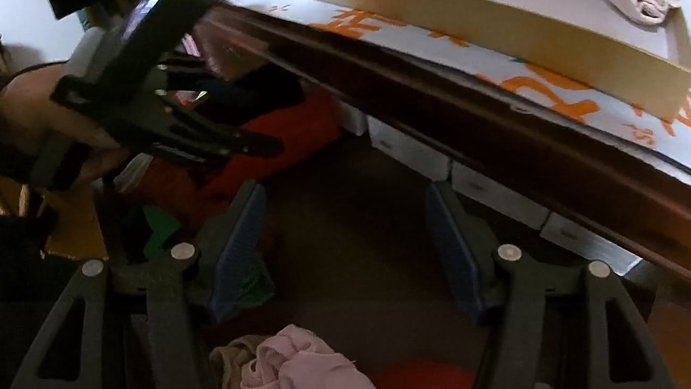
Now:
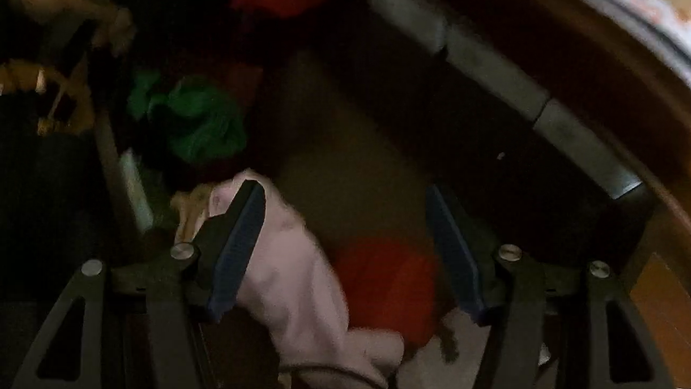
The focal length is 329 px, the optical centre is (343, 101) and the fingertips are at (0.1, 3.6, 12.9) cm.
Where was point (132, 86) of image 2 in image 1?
[149, 232]
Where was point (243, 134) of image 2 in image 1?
[270, 281]
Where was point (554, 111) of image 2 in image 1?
[556, 220]
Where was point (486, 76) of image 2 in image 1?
[493, 200]
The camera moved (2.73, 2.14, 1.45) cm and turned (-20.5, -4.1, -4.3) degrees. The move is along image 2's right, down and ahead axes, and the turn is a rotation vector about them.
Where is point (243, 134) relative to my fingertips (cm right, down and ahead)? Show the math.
Same point in image 1: (270, 281)
Lens distortion: too large to triangulate
Depth ≈ 21.6 cm
Right of the camera ≈ -6.8 cm
Down from the camera ≈ 2.2 cm
From the fingertips = (right, down, depth) - fingertips = (-6.8, 2.2, 21.6) - (0.1, 3.6, 12.9) = (-6.9, -1.4, 8.7) cm
Between the fingers? no
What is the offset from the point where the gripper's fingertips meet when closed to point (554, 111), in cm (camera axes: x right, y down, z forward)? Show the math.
Same point in image 1: (556, 220)
Lens distortion: too large to triangulate
Depth ≈ 18.6 cm
Right of the camera ≈ 14.0 cm
Down from the camera ≈ 0.6 cm
From the fingertips = (right, down, depth) - fingertips = (14.0, 0.6, 18.6) - (0.1, 3.6, 12.9) = (13.9, -3.0, 5.7) cm
Between the fingers? no
